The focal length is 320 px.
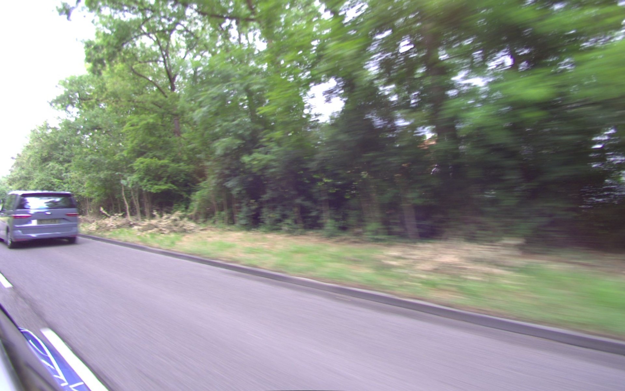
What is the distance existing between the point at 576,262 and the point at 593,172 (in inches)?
59.5

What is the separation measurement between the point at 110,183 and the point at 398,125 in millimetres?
18103

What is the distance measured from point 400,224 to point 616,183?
179 inches

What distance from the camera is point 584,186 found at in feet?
23.1

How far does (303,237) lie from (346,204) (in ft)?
5.72

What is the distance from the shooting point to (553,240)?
22.7ft

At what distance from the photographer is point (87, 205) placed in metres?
10.5

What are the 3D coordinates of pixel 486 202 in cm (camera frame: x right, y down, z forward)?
(406, 19, 736)

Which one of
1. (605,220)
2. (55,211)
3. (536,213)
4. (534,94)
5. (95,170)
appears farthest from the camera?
(95,170)

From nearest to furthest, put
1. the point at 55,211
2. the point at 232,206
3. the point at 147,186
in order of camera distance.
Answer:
the point at 55,211, the point at 232,206, the point at 147,186

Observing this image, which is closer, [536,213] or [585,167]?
[585,167]

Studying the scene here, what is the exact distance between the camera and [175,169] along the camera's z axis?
1709cm

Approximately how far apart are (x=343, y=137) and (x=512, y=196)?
3.67m

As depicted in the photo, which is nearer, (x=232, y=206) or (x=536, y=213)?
(x=536, y=213)

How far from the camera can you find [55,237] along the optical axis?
9.77 meters

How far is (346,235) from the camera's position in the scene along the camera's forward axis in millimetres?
9446

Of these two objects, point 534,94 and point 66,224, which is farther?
point 66,224

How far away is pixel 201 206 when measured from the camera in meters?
16.2

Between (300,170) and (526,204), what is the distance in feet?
23.9

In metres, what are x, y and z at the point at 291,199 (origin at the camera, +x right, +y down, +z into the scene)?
(-0.61, 0.20, 12.40)

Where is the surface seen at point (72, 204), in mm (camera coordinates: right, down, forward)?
(-7653, 307, 10586)

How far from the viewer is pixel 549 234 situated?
20.1ft

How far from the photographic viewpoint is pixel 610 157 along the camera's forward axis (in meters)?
5.67
